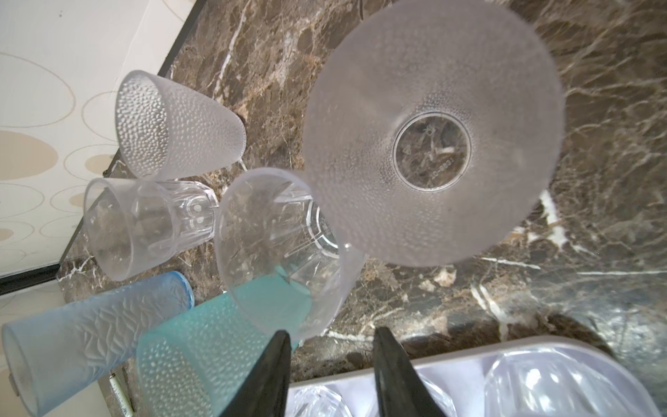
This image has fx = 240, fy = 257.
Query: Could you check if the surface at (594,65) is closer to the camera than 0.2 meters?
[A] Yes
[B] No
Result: [A]
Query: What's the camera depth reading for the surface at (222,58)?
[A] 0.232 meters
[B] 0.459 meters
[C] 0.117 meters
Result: [A]
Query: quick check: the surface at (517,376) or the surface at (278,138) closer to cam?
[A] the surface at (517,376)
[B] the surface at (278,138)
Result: [A]
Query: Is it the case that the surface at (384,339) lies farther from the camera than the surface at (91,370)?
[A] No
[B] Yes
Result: [A]
